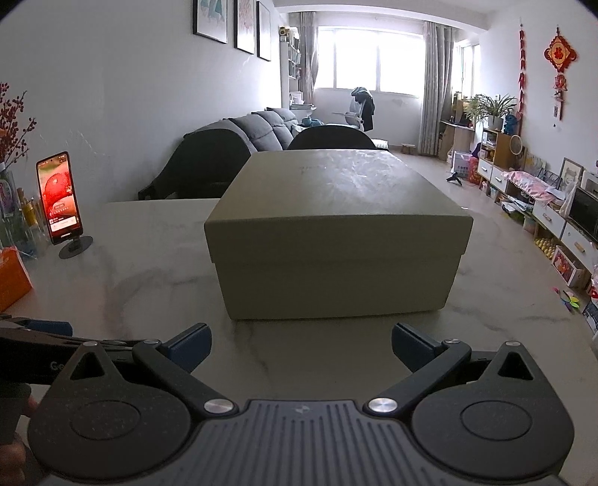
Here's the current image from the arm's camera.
Guess how far the spot at pixel <297, 289> is from the lens.

258 millimeters

How far is the spot at pixel <376, 58> from where the picture was taken?

3645 millimeters

How much is the distance from the spot at pixel <376, 58> to the spot at pixel <102, 310>?

4988 millimeters

In three-dimensional space, how far apart are the spot at pixel <490, 172> and the spot at pixel <297, 289>?

3293 millimeters

Q: distance between the spot at pixel <385, 234> and the spot at pixel <481, 166>?

3451 millimeters

Tell me the distance between the camera and the spot at pixel <490, 172>.

2541 millimeters

Tell me how far into the scene the spot at pixel <481, 166> sits, measured from the camera.

2746 millimeters

The spot at pixel <102, 310> is it farther from camera than the spot at pixel <80, 166>? True or false?

False

